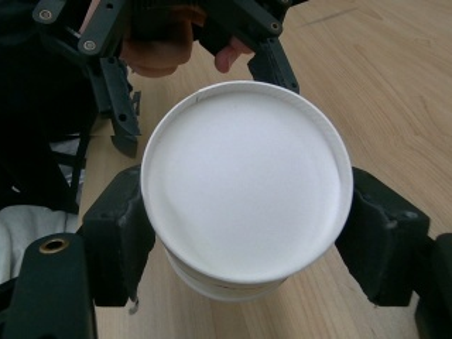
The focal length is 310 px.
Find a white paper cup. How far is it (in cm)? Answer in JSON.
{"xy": [247, 180], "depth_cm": 8.2}
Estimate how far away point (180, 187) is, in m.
0.082
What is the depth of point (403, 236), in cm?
6.9
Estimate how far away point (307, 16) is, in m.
0.449
